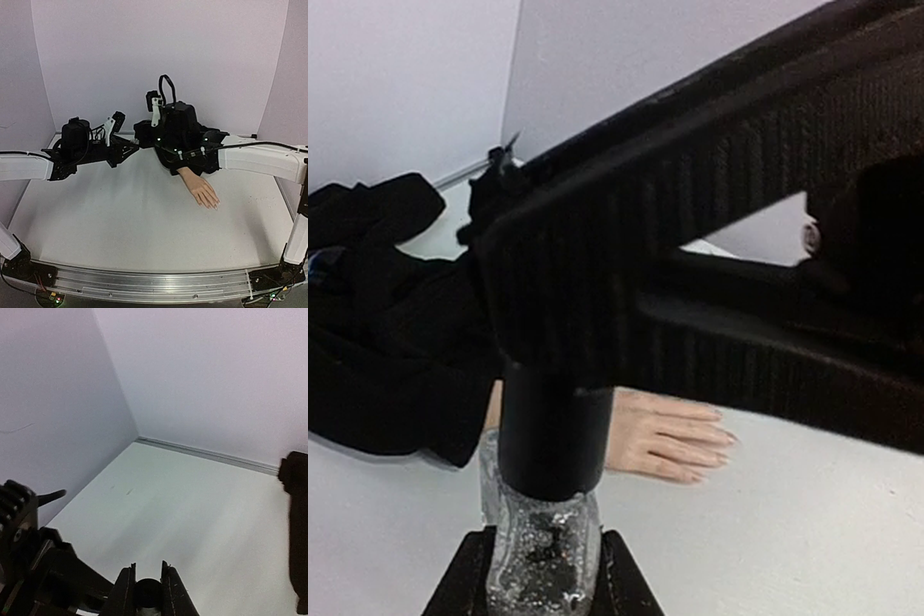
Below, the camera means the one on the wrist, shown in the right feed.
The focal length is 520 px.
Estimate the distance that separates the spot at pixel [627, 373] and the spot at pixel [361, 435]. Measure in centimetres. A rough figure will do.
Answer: 34 cm.
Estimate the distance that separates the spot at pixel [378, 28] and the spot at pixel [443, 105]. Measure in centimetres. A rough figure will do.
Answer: 17 cm.
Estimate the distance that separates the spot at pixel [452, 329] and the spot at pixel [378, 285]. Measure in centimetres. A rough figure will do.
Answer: 7 cm.
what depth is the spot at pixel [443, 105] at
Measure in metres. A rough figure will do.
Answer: 0.65 m.
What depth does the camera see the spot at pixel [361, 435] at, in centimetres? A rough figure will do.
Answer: 34 cm.
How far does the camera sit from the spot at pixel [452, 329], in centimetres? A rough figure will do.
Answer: 43 cm.
